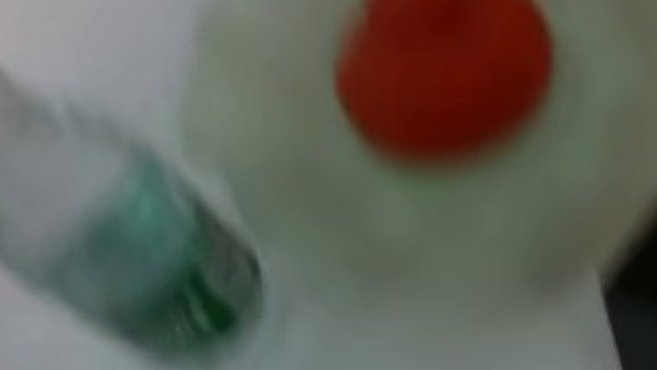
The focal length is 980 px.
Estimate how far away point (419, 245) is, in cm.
37.4
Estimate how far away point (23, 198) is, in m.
0.28
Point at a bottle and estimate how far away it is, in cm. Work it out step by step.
Position in the image: (86, 215)
Edge pixels: (16, 274), (112, 125)
Size in the image = √((112 − 16)² + (274 − 125)²) = 177 px
Actual size ≈ 5.4 cm
Distance from the camera = focal length × actual size ÷ size in the image = 980 × 5.4 ÷ 177 = 29.9 cm
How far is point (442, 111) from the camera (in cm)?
37.2
